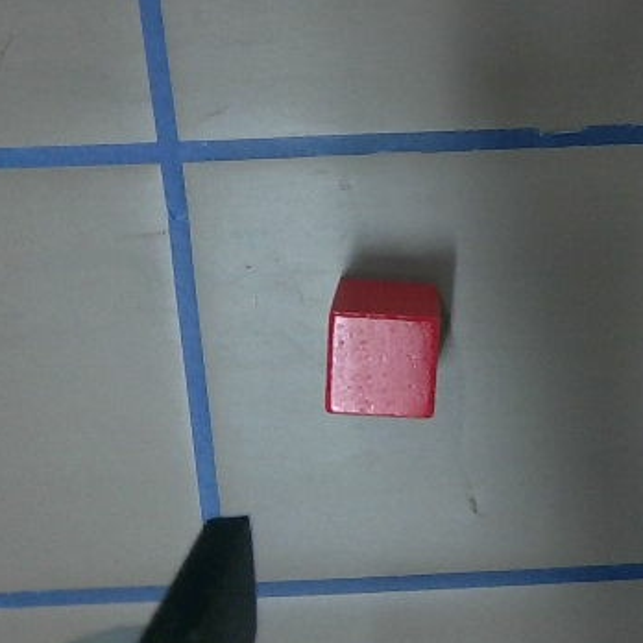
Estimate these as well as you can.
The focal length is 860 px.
Set the gripper width for the red block: how wide is it? (Unit: m) No need to be exact. -> approximately 0.05 metres
Range to the red block? (Unit: m) No need to be exact. -> approximately 0.38 metres
